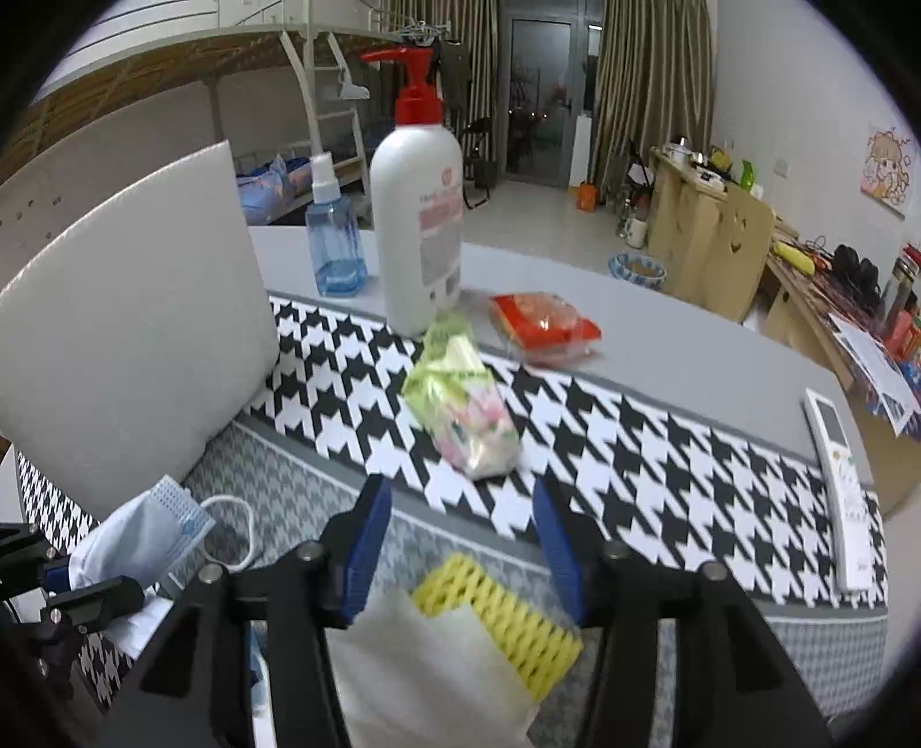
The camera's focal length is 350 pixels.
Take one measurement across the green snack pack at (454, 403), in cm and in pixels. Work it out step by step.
True size ≈ 4.6 cm
Edge pixels: (417, 421), (495, 384)
Apparent size = √((495 - 417)² + (421 - 384)²) = 86 px
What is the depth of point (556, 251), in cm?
200.4
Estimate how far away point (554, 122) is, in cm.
263.7
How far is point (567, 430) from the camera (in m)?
0.197
